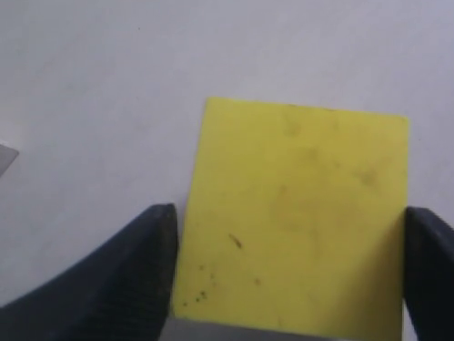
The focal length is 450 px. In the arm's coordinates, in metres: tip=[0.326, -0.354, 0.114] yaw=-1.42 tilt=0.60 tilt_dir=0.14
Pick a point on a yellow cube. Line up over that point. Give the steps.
Yellow cube: at (292, 247)
Going straight down, the gripper lands at: (295, 239)
Offset right in the picture: about -0.001 m
Offset up in the picture: about -0.002 m
Picture right, in the arm's axes = (cos(yaw), sin(yaw)) = (cos(-1.42), sin(-1.42)) = (0.150, -0.989)
Picture up, in the arm's axes = (-sin(yaw), cos(yaw)) = (0.989, 0.150)
Move = offset right * picture right + offset up * picture up = -0.001 * (0.150, -0.989) + (-0.002) * (0.989, 0.150) = (-0.002, 0.001) m
Target = tip + move = (0.326, -0.354) + (-0.002, 0.001) = (0.324, -0.353) m
Length of the move = sqrt((-0.002)^2 + 0.001^2) = 0.002 m
Already lined up (within 0.02 m)? 0.002 < 0.02, so yes
